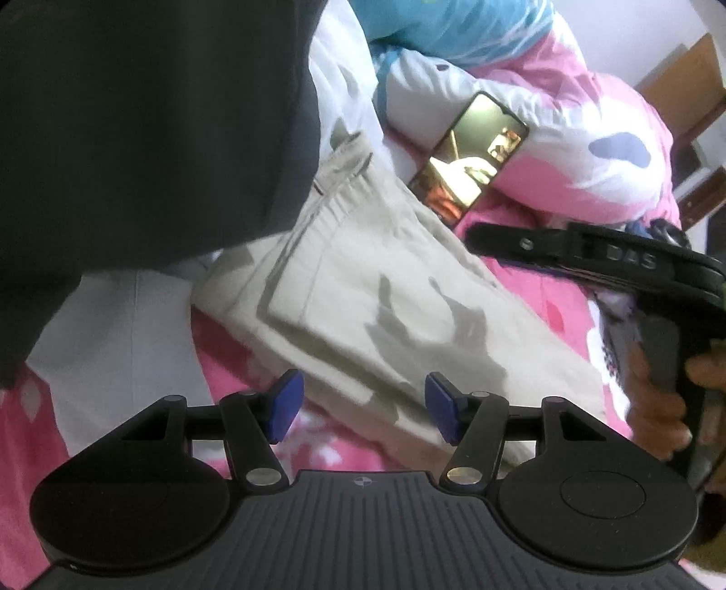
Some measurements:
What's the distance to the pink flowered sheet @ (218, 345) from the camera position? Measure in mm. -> Approx. 179mm.
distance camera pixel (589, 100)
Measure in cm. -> Approx. 30.5cm.
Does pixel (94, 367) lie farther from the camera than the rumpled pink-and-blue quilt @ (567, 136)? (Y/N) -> N.
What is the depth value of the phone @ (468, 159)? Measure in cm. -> Approx. 33.9cm.
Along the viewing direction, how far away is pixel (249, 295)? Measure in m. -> Approx. 0.177m.
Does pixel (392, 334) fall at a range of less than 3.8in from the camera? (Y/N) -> N.
